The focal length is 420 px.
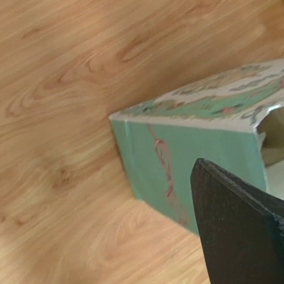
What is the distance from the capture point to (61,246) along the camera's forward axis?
1.625ft

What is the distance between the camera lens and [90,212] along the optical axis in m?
0.509

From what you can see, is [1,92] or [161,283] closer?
[1,92]

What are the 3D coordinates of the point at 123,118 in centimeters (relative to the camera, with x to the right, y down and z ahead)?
(-2.2, -2.6, 46.6)

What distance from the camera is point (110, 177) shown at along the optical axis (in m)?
0.519

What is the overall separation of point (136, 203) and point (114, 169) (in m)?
0.049

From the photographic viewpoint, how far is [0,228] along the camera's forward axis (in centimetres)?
47.1

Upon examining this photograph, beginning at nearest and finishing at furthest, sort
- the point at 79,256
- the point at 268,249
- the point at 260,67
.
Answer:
the point at 268,249
the point at 260,67
the point at 79,256

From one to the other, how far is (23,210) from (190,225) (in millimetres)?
203

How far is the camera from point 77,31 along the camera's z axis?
1.675ft

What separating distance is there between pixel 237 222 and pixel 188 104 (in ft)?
0.932

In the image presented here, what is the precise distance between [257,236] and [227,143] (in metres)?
0.194

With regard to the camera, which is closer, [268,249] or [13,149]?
[268,249]

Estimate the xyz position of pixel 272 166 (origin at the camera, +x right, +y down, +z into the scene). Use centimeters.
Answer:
(14.7, 2.8, 51.5)

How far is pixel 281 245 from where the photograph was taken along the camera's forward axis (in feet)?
0.299

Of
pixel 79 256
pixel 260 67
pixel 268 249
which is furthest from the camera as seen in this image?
pixel 79 256

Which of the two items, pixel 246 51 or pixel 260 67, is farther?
pixel 246 51

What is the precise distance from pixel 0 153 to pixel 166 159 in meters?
0.205

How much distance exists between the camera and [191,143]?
1.104ft

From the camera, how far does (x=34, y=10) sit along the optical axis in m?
0.492

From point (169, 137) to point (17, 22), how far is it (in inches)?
9.90

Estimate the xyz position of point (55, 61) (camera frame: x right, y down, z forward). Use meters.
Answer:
(-0.107, -0.098, 0.499)

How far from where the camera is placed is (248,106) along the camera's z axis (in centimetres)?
30.2
